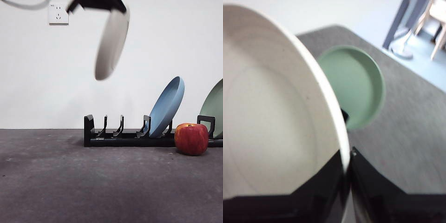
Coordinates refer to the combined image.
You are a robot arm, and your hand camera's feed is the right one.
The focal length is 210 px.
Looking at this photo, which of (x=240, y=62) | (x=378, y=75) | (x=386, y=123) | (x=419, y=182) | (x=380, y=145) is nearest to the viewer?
(x=240, y=62)

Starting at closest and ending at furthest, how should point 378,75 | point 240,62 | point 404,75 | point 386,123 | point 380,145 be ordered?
point 240,62 < point 378,75 < point 380,145 < point 386,123 < point 404,75

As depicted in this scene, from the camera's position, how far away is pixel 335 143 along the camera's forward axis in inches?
5.55

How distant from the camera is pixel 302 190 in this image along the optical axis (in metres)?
0.08

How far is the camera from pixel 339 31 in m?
0.89

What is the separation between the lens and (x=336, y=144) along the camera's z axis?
0.14 meters

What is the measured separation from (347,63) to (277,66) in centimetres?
34.4

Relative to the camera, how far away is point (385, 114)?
619mm

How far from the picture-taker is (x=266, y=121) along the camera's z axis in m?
0.19

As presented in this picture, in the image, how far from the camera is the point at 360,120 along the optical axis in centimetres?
49.8

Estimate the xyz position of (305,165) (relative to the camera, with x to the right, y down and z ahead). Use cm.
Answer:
(-2.3, 4.4, 17.2)

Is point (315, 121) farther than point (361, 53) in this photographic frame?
No

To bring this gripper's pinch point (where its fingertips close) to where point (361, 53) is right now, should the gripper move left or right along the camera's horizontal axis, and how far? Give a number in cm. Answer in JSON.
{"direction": "right", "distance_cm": 5.2}

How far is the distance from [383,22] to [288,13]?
0.81 metres

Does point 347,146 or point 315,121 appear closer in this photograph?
point 347,146

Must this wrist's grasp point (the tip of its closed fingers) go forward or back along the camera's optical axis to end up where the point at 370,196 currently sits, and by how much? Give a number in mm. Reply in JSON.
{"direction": "back", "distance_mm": 57}

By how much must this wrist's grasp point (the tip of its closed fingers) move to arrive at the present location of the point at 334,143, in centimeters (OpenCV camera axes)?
(-0.8, -0.6, 0.9)

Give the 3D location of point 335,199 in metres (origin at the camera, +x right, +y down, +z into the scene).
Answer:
(0.000, 0.037, 0.089)

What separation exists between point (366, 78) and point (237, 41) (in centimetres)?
33.9

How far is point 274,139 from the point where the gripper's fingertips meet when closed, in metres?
0.08

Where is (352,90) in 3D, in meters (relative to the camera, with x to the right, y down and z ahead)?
(0.043, -0.050, 0.500)

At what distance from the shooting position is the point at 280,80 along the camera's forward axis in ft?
0.56

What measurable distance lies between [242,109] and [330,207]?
150 millimetres

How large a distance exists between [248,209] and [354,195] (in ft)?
0.21

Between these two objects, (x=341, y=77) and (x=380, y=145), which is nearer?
(x=341, y=77)

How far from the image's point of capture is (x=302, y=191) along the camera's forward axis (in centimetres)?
8.2

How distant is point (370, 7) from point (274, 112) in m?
1.08
